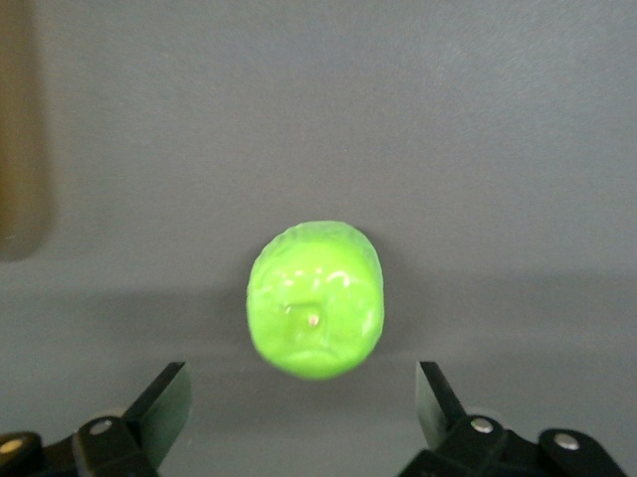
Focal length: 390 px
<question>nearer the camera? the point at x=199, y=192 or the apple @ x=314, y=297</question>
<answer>The apple @ x=314, y=297.</answer>
